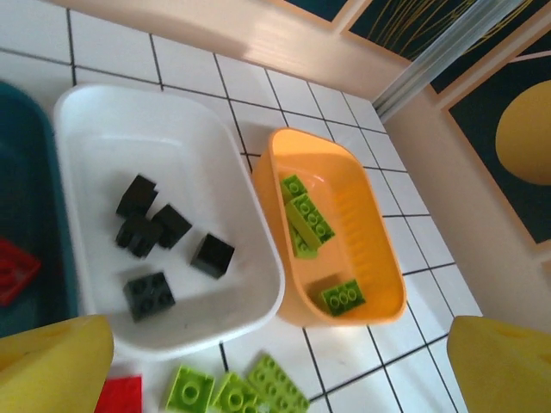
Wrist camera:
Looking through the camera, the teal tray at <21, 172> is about 29cm away.
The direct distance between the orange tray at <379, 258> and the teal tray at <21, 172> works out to 38cm.
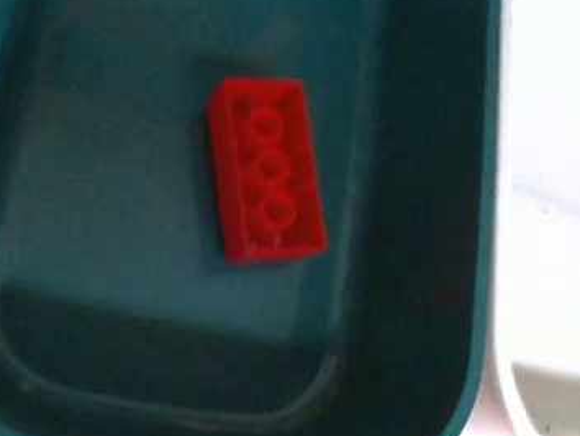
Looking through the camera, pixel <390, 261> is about 25cm away.
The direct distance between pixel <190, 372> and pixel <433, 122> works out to 13cm.
